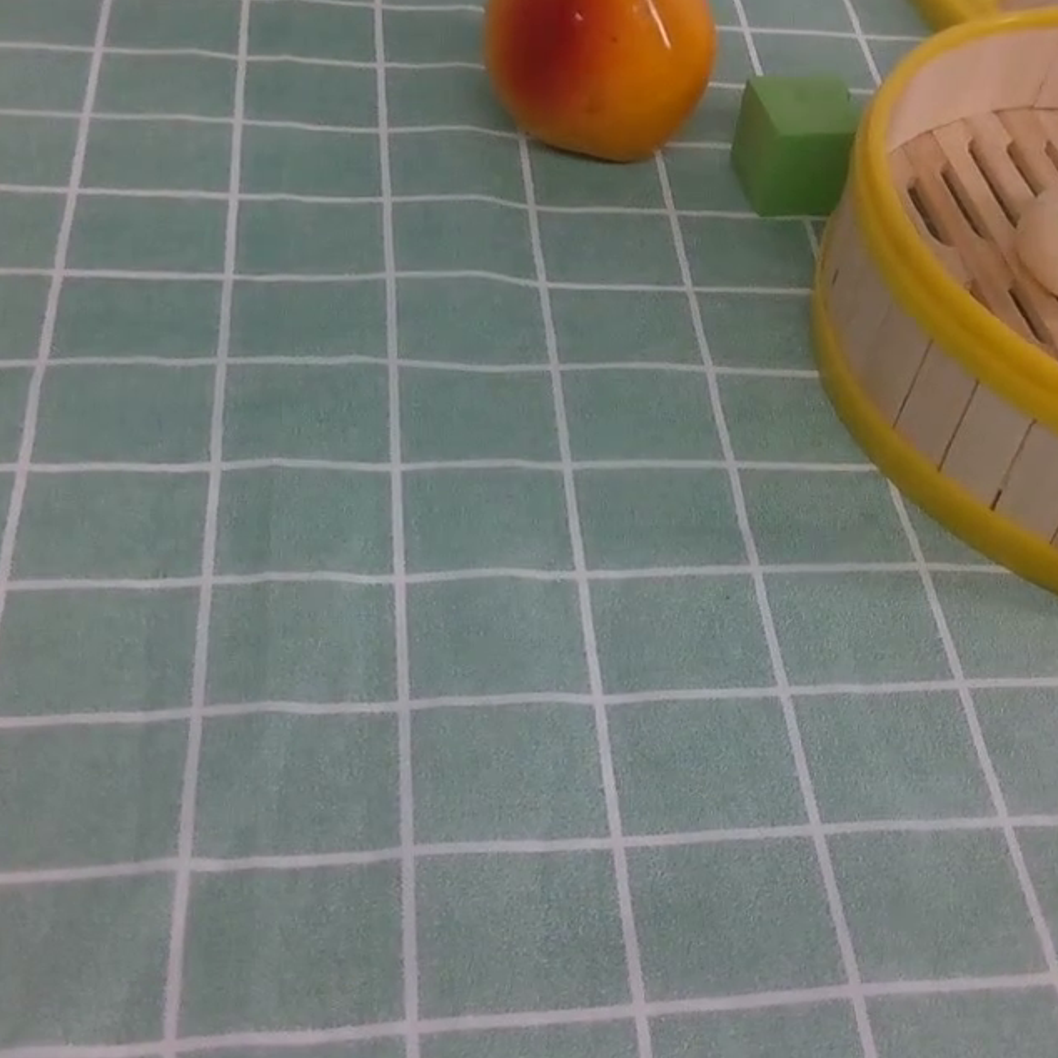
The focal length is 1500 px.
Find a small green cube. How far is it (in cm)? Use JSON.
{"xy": [796, 127], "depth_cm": 49.9}
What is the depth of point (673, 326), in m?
0.472
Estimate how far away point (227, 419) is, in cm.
42.0
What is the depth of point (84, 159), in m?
0.489
